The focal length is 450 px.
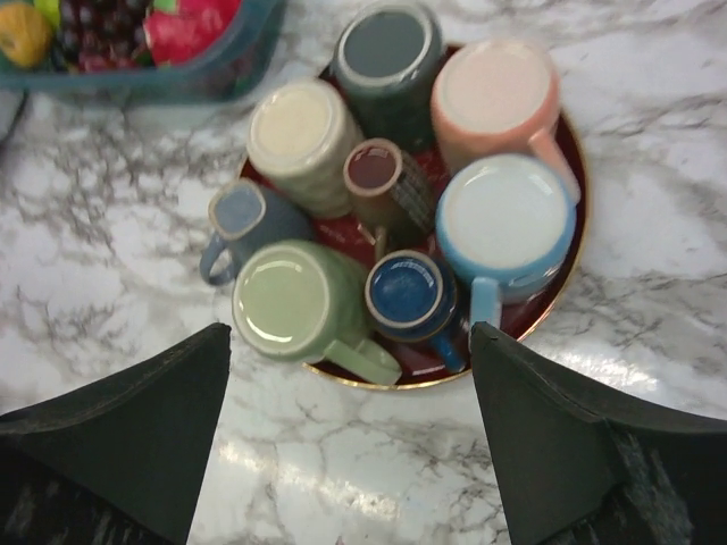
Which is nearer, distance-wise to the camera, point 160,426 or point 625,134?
point 160,426

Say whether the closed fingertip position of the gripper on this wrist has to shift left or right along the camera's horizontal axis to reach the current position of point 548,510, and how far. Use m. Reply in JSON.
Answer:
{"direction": "right", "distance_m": 0.041}

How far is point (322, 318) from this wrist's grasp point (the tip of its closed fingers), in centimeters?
13.2

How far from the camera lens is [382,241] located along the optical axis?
1.094ft

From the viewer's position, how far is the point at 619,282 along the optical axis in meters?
0.324

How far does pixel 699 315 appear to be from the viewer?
30.5 cm

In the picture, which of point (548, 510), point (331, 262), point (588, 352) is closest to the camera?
point (548, 510)

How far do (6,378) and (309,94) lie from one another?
1.477 ft

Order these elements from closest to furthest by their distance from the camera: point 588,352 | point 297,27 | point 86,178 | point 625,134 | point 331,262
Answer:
1. point 331,262
2. point 588,352
3. point 625,134
4. point 297,27
5. point 86,178

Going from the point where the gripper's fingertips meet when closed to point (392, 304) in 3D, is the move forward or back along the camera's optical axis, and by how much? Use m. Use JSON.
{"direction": "forward", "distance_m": 0.136}

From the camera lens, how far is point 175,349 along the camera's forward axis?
11.8 centimetres

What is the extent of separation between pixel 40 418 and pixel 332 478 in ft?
1.021

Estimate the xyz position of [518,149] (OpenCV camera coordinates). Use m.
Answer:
(0.099, -0.081, 0.288)

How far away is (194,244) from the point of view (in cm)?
44.6

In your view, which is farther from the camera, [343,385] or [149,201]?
[149,201]

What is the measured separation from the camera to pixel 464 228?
0.272m

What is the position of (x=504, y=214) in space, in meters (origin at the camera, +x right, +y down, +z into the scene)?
(0.083, -0.037, 0.267)

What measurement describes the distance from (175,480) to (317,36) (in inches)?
18.31

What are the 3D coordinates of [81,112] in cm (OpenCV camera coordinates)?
(-35.2, -20.0, 54.4)

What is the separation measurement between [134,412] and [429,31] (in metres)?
0.317

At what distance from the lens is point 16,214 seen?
53.5 centimetres

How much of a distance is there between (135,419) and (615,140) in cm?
38.1

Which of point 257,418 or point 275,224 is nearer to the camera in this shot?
point 275,224

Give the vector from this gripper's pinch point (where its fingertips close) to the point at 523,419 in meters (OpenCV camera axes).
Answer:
(0.041, 0.013, -0.050)

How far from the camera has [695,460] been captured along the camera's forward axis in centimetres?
4.8

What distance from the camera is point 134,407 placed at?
8.9 centimetres

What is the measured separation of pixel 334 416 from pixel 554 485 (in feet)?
0.975
